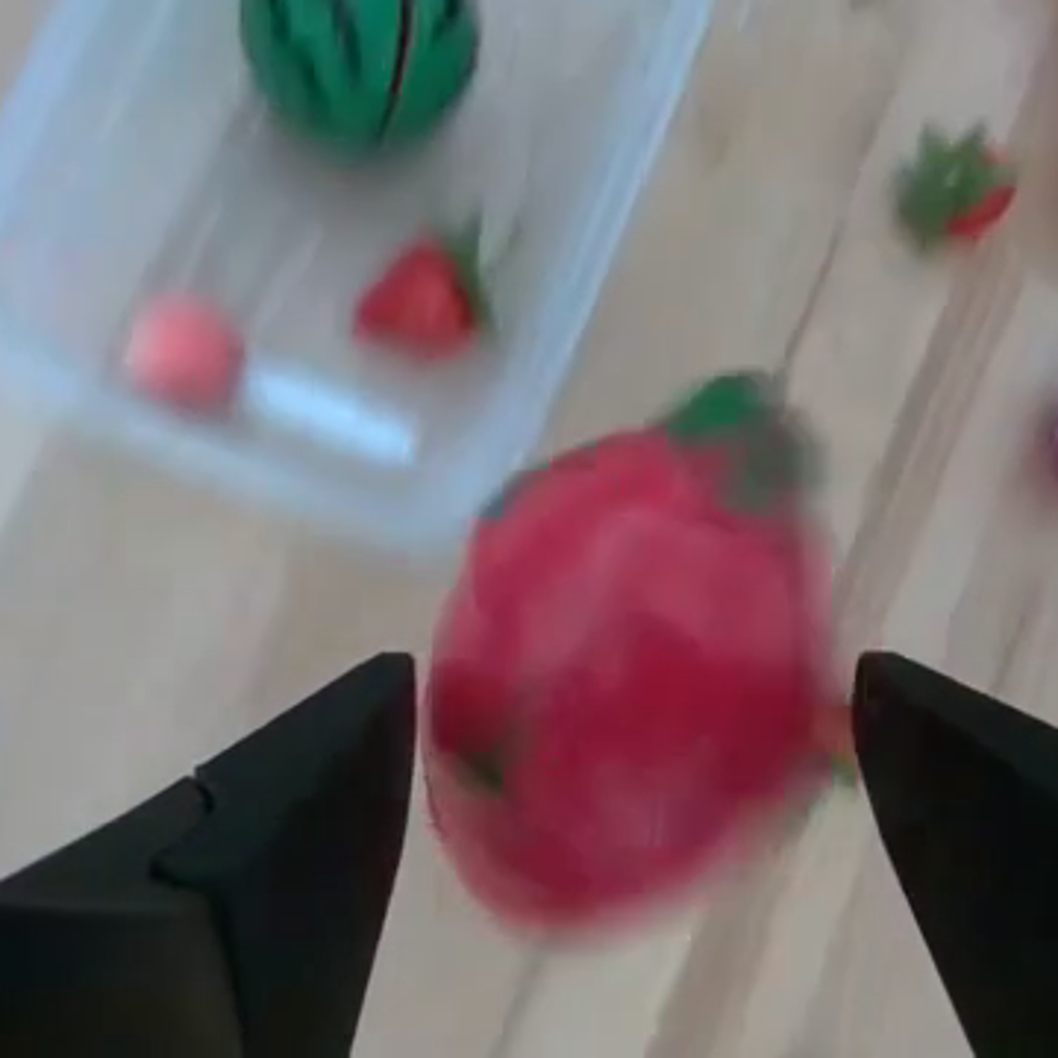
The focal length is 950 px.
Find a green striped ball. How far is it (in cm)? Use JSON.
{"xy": [357, 60], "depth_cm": 23.3}
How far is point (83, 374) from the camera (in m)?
0.263
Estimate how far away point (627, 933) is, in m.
0.292
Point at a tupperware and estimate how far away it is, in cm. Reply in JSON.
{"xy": [315, 442], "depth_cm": 27.8}
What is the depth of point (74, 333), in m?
0.264
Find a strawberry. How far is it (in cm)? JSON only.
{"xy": [418, 295], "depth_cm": 25.7}
